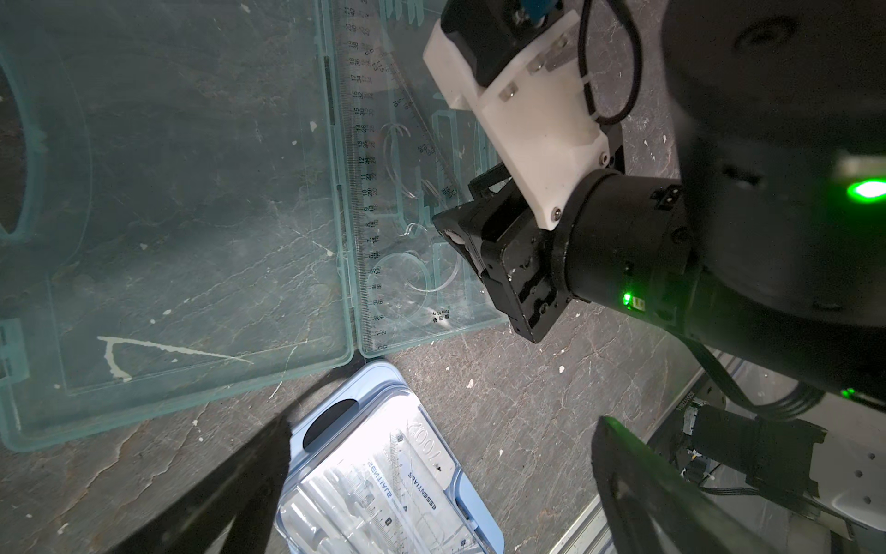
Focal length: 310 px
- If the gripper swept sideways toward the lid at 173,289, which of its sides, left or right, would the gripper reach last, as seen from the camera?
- Left
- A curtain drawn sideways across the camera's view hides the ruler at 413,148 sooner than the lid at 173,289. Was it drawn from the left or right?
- Right
